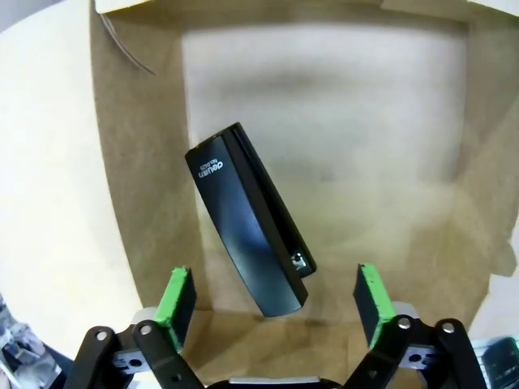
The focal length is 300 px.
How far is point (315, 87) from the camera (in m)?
0.17
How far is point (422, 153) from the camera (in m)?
0.17
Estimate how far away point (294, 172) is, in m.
0.19
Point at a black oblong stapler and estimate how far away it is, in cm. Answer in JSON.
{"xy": [252, 223], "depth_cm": 16.6}
